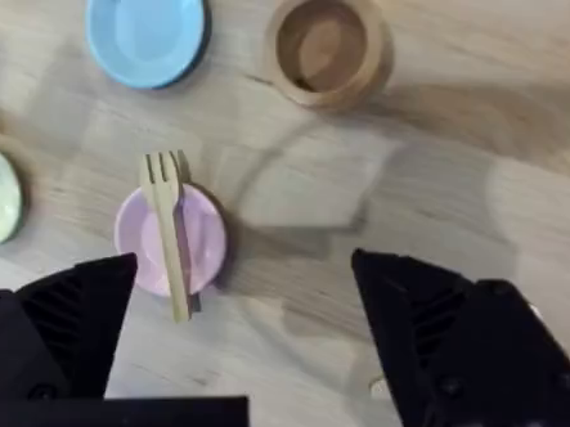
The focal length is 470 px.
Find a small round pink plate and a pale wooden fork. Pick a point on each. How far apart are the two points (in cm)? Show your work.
Small round pink plate: at (135, 227), depth ~ 32.4 cm
Pale wooden fork: at (161, 185), depth ~ 30.1 cm
Gap in the image plane ~ 3.4 cm
Depth gap = 32.4 - 30.1 = 2.3 cm
Distance = sqrt(gap in the image plane**2 + depth gap**2) = sqrt(3.4**2 + 2.3**2) = 4.1 cm
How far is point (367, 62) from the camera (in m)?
0.223
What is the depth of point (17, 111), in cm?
33.7
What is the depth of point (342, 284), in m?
0.302
